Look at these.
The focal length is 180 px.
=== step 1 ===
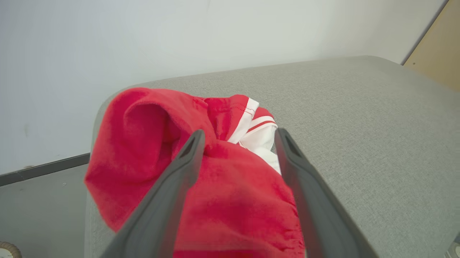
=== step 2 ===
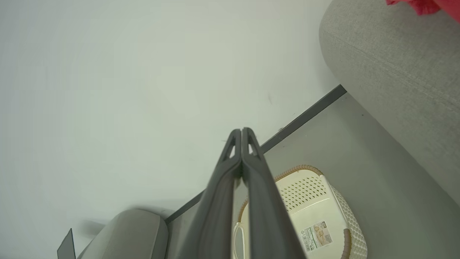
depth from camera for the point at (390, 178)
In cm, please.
40.0 centimetres
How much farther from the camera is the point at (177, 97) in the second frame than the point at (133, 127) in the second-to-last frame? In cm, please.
50.1 centimetres
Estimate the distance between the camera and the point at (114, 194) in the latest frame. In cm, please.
107.5 centimetres
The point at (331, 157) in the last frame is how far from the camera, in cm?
54.2 centimetres
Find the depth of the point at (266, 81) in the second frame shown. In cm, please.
58.4 centimetres
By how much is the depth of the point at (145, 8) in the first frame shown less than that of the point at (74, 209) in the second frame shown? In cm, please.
85.7 centimetres
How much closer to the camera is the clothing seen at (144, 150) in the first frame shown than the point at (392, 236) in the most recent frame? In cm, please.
21.1 centimetres
